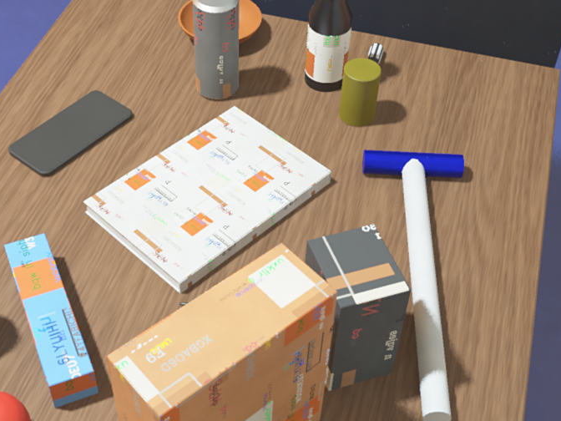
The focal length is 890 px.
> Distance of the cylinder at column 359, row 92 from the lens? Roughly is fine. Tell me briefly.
That's 1.03 m.
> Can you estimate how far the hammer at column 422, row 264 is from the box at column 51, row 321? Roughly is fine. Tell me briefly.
Approximately 0.36 m.
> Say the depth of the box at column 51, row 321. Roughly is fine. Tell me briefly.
0.81 m.
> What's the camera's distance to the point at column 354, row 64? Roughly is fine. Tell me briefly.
1.04 m from the camera.
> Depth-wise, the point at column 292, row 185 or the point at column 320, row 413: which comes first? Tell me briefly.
Pretty sure it's the point at column 320, row 413.
